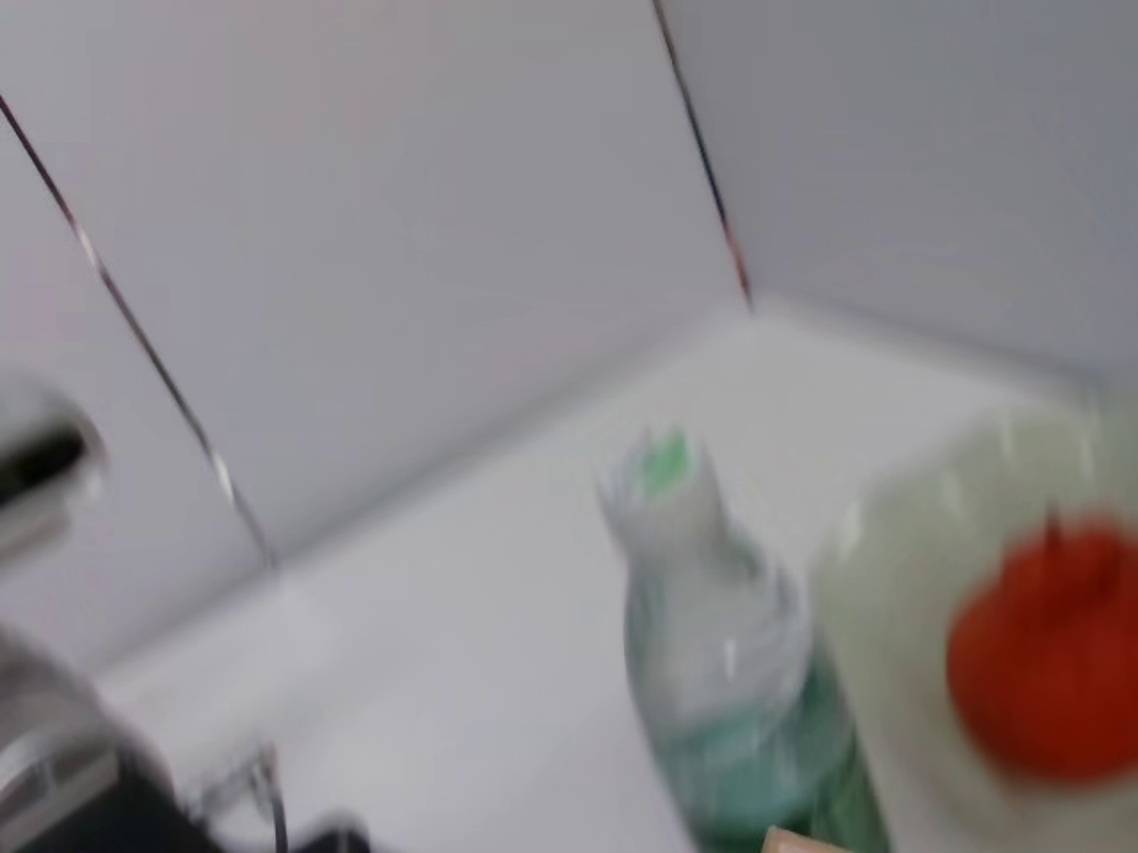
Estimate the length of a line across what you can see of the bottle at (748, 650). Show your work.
Actual size ≈ 5.6 cm
Opposite edges: (631, 693), (813, 627)
Apparent size = sqrt((813 - 631)^2 + (693 - 627)^2) = 194 px
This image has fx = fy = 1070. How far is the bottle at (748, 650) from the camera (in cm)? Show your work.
Depth = focal length * actual size / apparent size = 1070 * 5.6 / 194 = 30.9 cm
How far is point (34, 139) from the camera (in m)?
0.649
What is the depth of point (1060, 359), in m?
0.579
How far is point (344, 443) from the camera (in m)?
0.774
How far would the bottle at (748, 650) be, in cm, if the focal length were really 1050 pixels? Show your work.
Depth = focal length * actual size / apparent size = 1050 * 5.6 / 194 = 30.3 cm
